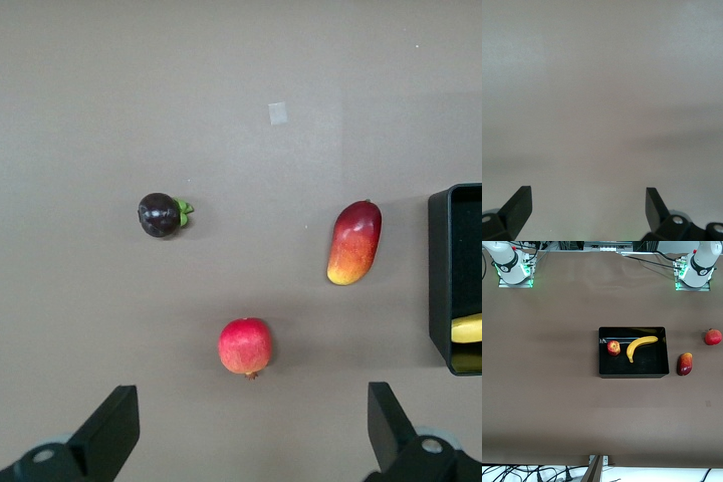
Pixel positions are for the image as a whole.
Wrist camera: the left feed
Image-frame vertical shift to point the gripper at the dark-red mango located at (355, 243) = Up
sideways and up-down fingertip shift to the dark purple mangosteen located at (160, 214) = Left: 151 mm, up: 72 mm
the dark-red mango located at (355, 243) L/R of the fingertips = Right
